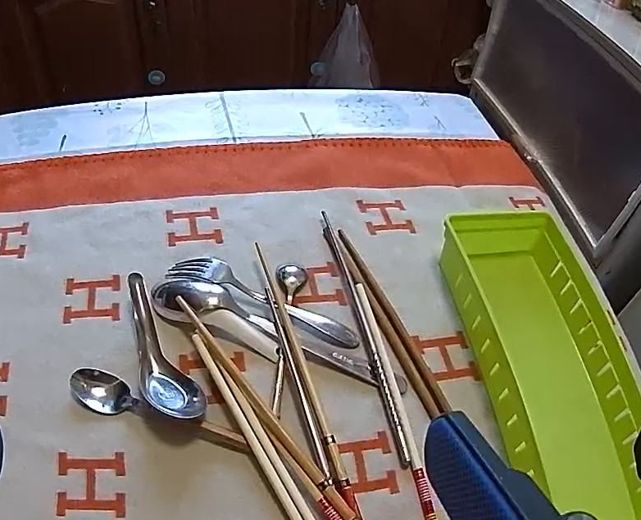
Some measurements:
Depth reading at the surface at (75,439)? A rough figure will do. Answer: 29 cm
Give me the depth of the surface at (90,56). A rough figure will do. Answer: 93 cm
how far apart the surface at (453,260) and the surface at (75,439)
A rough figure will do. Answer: 31 cm
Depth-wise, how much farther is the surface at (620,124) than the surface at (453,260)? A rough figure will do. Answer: 32 cm
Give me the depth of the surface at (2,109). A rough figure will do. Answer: 84 cm
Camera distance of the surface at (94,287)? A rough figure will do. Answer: 37 cm
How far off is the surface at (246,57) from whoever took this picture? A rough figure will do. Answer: 103 cm
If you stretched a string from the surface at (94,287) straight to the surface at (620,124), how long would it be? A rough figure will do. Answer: 81 cm
